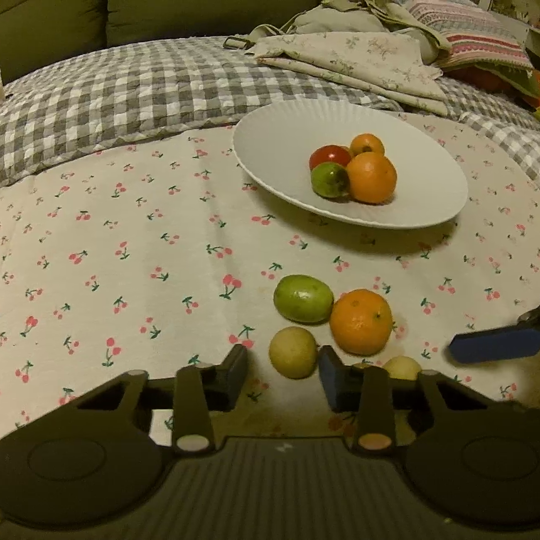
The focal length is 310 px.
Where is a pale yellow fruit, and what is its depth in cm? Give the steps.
Location: (293, 352)
Endpoints: (289, 378), (296, 327)
Apparent span = sqrt((296 - 289)^2 + (378 - 327)^2) = 51 px
True span: about 2.7 cm
Depth = focal length * true span / apparent span = 310 * 2.7 / 51 = 16.4 cm
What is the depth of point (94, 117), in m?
0.269
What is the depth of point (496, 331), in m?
0.136
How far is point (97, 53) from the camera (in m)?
0.468
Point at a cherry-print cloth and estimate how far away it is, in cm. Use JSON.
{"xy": [121, 270], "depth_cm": 19.7}
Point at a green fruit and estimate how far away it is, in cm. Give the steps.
Location: (303, 299)
Endpoints: (274, 292), (333, 307)
Apparent span = sqrt((333 - 274)^2 + (307 - 292)^2) = 61 px
True span: about 3.5 cm
Depth = focal length * true span / apparent span = 310 * 3.5 / 61 = 17.8 cm
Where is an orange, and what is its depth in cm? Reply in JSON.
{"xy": [361, 322], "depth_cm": 16.0}
